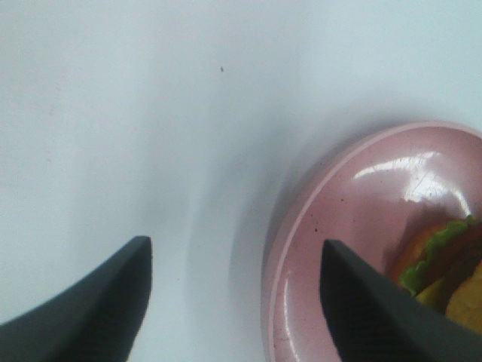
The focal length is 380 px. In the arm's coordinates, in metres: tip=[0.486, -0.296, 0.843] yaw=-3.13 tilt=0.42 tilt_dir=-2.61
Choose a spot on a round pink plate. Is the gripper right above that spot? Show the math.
Round pink plate: at (354, 197)
Spot straight below the gripper: (183, 205)
Gap right in the picture ≈ 0.095 m
Gap up in the picture ≈ 0.000 m
Picture right, in the arm's axes = (cos(yaw), sin(yaw)) = (cos(-3.13), sin(-3.13)) = (-1.000, -0.012)
Picture up, in the arm's axes = (-sin(yaw), cos(yaw)) = (0.012, -1.000)
Move = gap right × picture right + gap up × picture up = 0.095 × (-1.000, -0.012) + 0.000 × (0.012, -1.000) = (-0.095, -0.001) m
Target = tip + move = (0.486, -0.296) + (-0.095, -0.001) = (0.391, -0.297) m
Distance to move = √((-0.095)² + (-0.001)²) = 0.095 m
Lined up (within 0.02 m)? 0.095 ≥ 0.02, so no
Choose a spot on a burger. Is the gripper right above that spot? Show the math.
Burger: at (443, 262)
Spot straight below the gripper: (183, 205)
Gap right in the picture ≈ 0.136 m
Gap up in the picture ≈ -0.035 m
Picture right, in the arm's axes = (cos(yaw), sin(yaw)) = (cos(-3.13), sin(-3.13)) = (-1.000, -0.012)
Picture up, in the arm's axes = (-sin(yaw), cos(yaw)) = (0.012, -1.000)
Move = gap right × picture right + gap up × picture up = 0.136 × (-1.000, -0.012) + (-0.035) × (0.012, -1.000) = (-0.136, 0.033) m
Target = tip + move = (0.486, -0.296) + (-0.136, 0.033) = (0.350, -0.263) m
Distance to move = √((-0.136)² + 0.033²) = 0.140 m
Lined up (within 0.02 m)? 0.140 ≥ 0.02, so no
